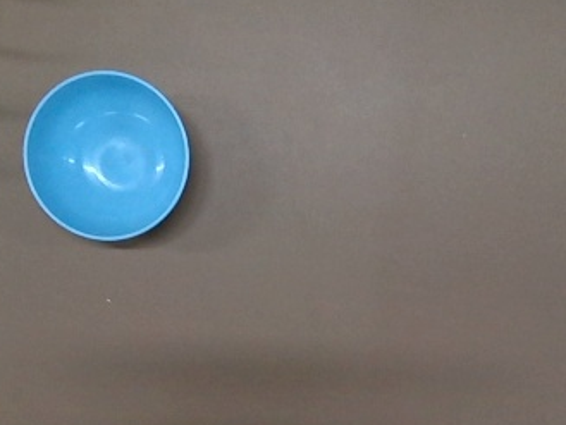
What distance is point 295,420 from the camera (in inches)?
23.28

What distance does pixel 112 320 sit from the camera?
59.5 centimetres

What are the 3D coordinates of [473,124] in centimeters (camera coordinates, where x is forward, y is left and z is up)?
(58.7, -16.5, 7.5)

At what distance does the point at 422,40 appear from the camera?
0.588m

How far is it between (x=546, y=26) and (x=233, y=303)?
0.359m

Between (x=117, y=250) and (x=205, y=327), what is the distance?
0.342ft

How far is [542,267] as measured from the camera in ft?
1.921

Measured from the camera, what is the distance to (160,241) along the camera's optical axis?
1.949 feet

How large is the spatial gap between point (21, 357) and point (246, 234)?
0.774 ft

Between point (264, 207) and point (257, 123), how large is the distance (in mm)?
73

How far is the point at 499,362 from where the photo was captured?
1.924 ft

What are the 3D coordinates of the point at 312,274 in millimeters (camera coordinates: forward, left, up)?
(591, -26, -56)

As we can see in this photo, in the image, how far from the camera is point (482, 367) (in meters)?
0.587

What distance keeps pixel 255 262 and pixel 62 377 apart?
0.207 m

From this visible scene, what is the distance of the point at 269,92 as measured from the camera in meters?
0.591

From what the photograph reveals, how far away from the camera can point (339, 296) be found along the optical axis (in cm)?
59.0

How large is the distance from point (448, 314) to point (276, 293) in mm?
154

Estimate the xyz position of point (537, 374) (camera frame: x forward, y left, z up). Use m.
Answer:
(0.586, -0.229, -0.145)

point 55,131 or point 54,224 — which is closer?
point 55,131
